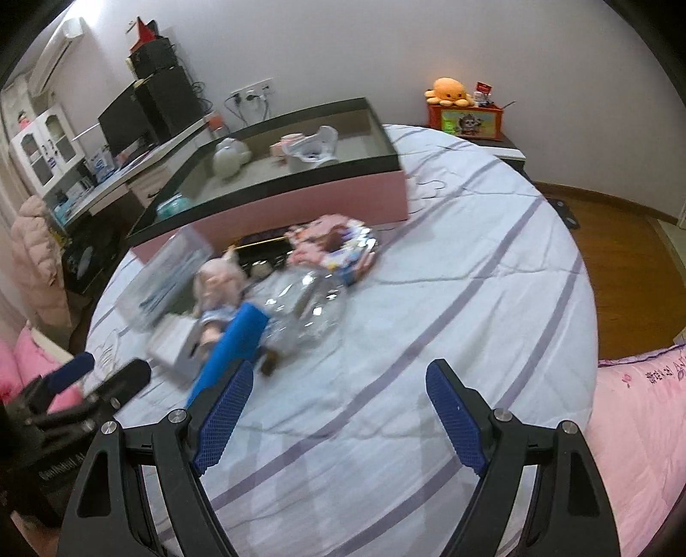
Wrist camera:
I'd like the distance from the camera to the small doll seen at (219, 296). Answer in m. 0.165 m.
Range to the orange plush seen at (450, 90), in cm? 75.9 cm.
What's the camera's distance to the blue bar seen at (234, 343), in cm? 14.0 cm.
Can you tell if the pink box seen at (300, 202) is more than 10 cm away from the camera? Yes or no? Yes.
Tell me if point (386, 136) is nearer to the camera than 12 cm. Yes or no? No.
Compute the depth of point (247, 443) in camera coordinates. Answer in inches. 5.0 in.
